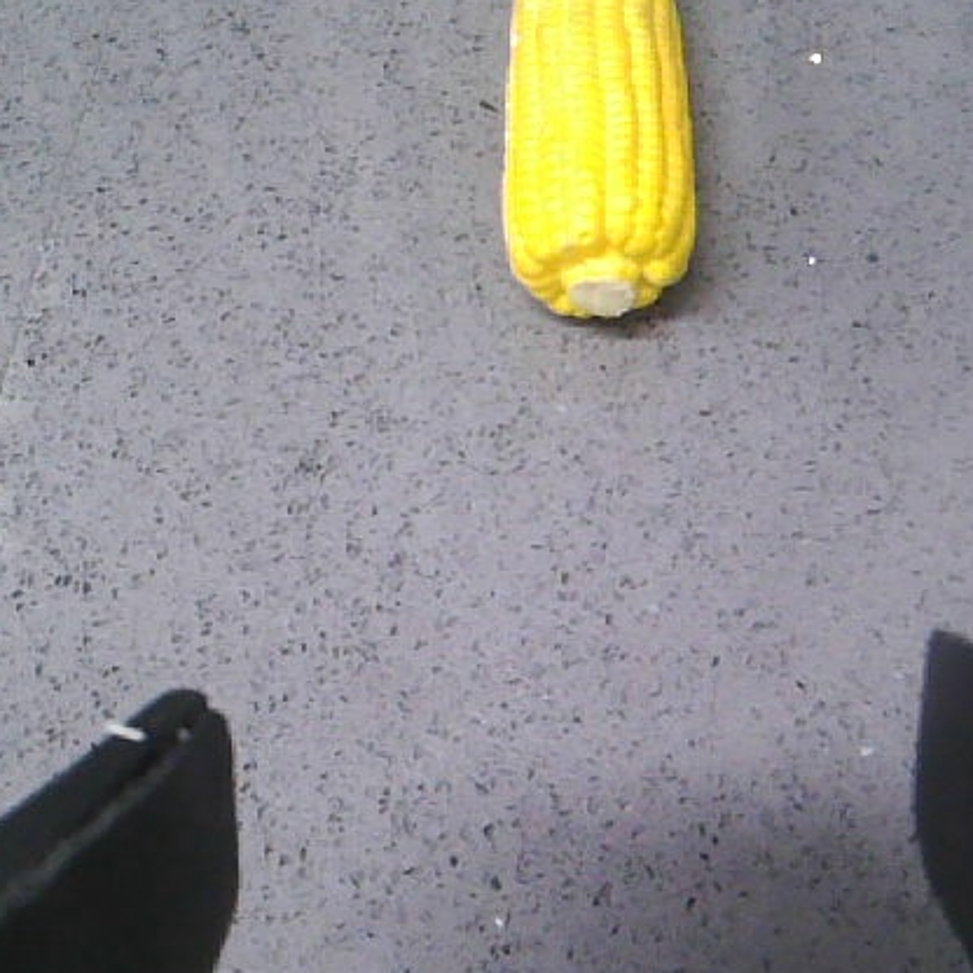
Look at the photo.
Relative to the gripper, where exactly is the corn located at column 597, row 190: left/right, above/below, ahead/behind? Reply in plain English. Answer: 5 millimetres to the right, 30 millimetres up and 198 millimetres forward, gripper frame.
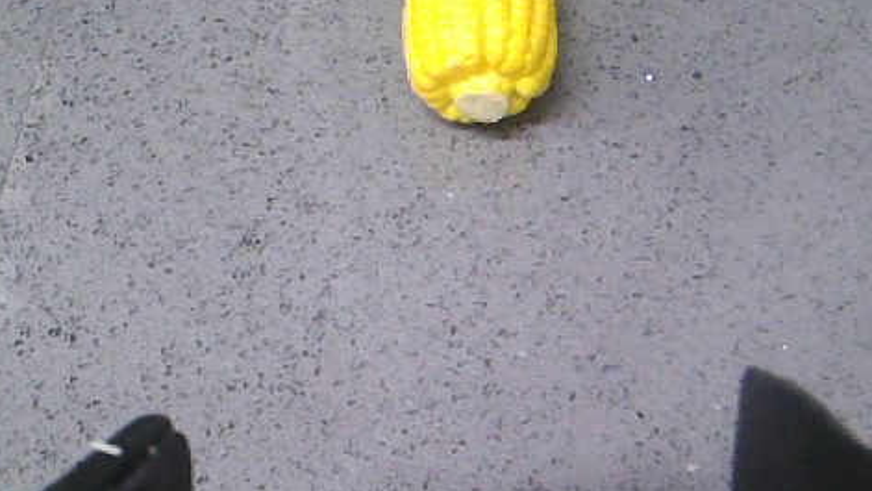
Relative to the gripper, where exactly is the corn located at column 480, row 4: left/right, above/below, ahead/behind? Reply in plain English. Answer: 5 millimetres to the right, 34 millimetres up and 202 millimetres forward, gripper frame.
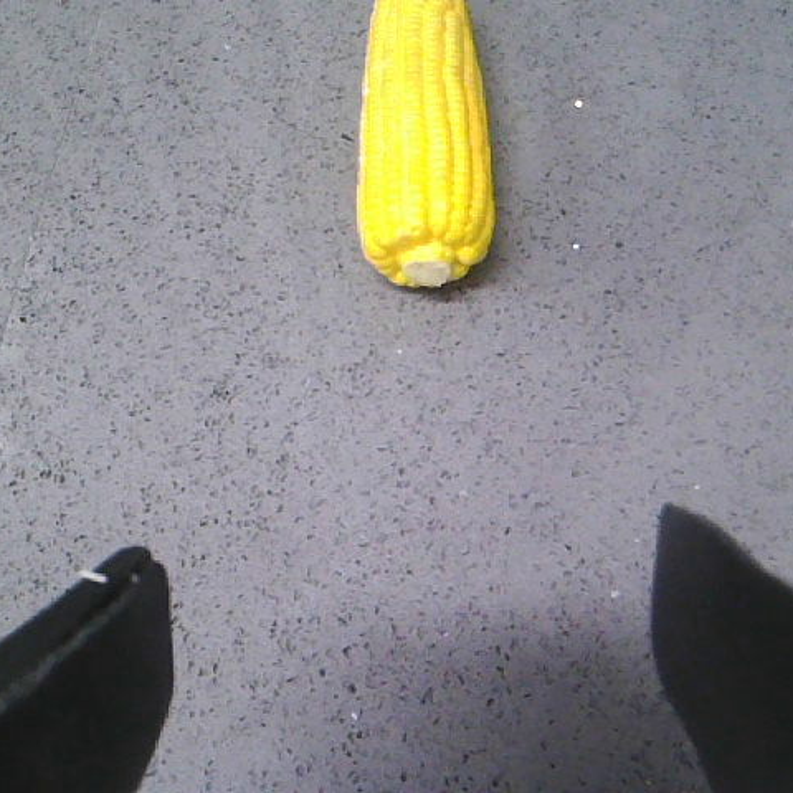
Relative to the gripper, where exactly is the corn located at column 427, row 190: left/right, above/below, ahead/behind? Reply in plain English. Answer: 5 millimetres to the right, 31 millimetres up and 200 millimetres forward, gripper frame.
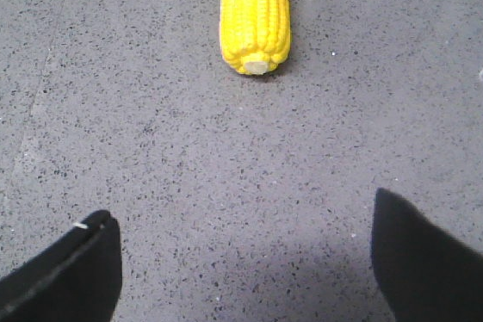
Relative to the gripper, where exactly is the corn located at column 254, row 27: left/right, above/below, ahead/behind? Reply in plain English. Answer: 5 millimetres to the right, 29 millimetres up and 197 millimetres forward, gripper frame.
